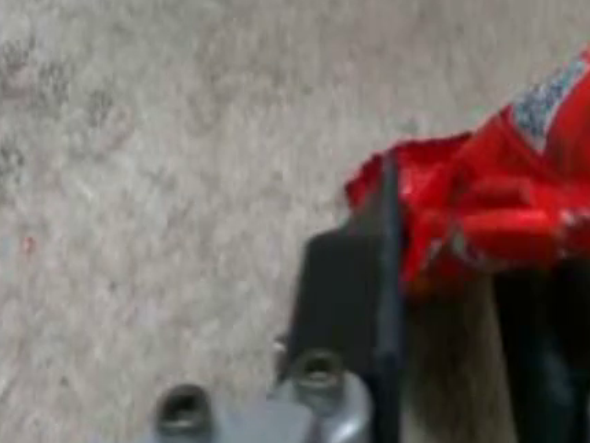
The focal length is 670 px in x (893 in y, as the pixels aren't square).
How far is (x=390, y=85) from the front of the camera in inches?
6.28

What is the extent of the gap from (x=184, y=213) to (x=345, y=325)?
2.20 inches

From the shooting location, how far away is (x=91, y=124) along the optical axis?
15.0cm

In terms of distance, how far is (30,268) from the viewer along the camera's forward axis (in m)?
0.135

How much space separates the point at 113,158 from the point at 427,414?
0.076 metres

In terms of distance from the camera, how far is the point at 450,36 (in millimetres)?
168

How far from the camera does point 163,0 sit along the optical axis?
0.549 ft

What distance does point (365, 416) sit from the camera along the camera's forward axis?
0.274 feet

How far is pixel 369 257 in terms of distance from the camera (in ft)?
0.345

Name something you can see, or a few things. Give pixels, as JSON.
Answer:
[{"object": "small red wrapper", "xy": [563, 172]}]

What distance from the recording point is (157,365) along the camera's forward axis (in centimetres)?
12.7

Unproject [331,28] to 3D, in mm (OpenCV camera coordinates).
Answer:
(9, -36, 166)

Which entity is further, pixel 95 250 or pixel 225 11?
pixel 225 11

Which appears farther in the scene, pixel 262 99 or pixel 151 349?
pixel 262 99

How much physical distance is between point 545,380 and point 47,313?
90mm

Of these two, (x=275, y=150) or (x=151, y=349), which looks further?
(x=275, y=150)

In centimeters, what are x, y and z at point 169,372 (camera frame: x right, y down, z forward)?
(-2.2, 2.1, 12.6)
